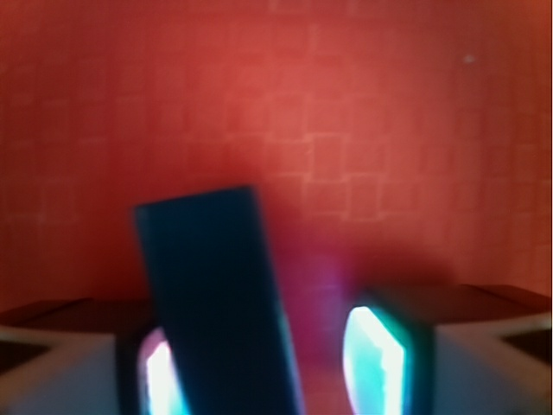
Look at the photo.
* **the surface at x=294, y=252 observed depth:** 8cm
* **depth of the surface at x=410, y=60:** 8cm
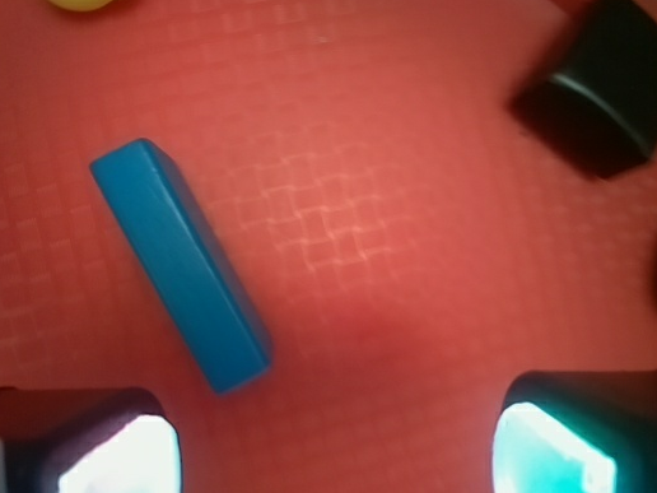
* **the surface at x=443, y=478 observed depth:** 15cm
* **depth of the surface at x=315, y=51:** 14cm
